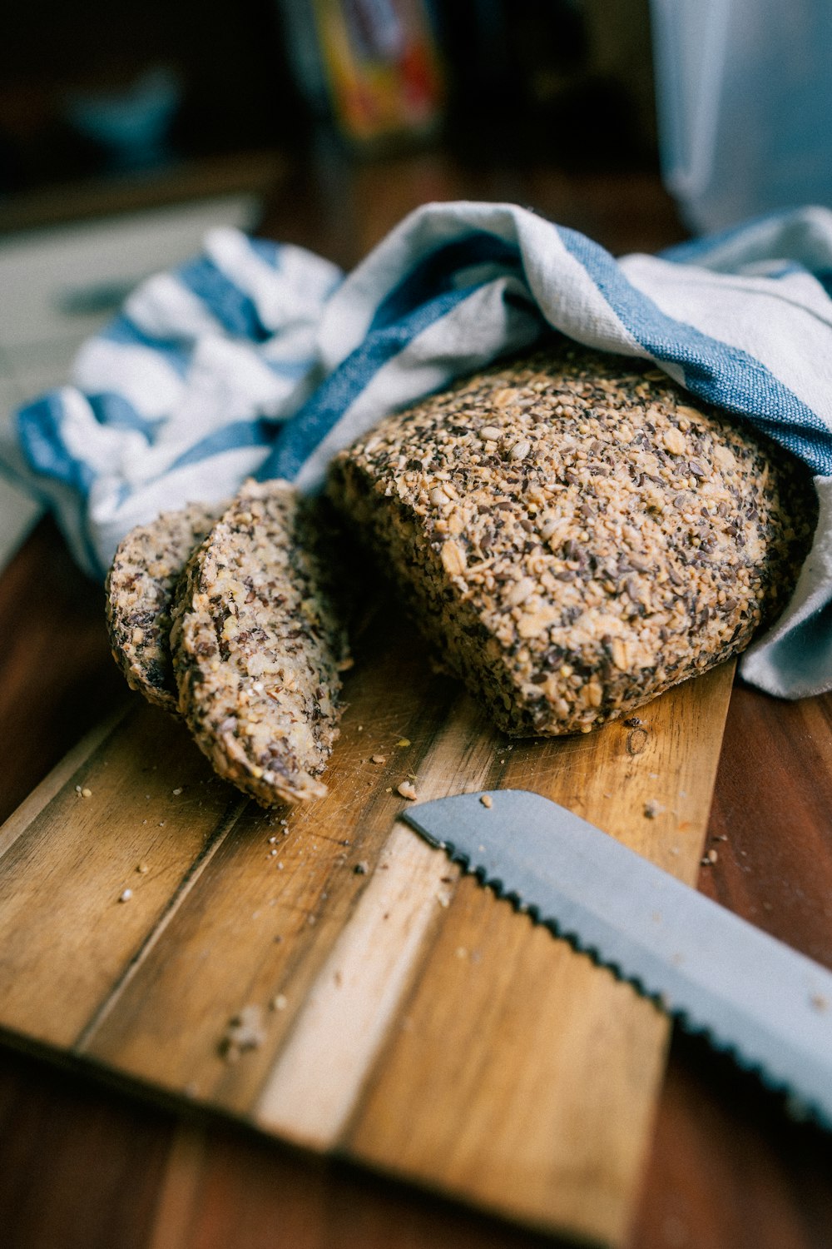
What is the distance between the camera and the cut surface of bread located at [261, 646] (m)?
about 0.287 meters

